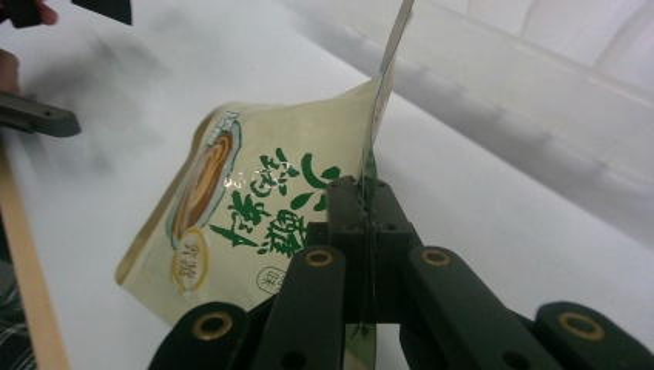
Guess how far the spot at pixel x=19, y=171 is from the lens. (in centimeters)

23.9

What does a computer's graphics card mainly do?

It processes and renders the images shown on the screen.

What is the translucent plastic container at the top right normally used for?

Storing or holding things

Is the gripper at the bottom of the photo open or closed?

Closed, pinching a packet

So is the spot at pixel x=33, y=159 further from the camera than 14 cm, would you say? True or false?

true

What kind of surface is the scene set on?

A white tabletop

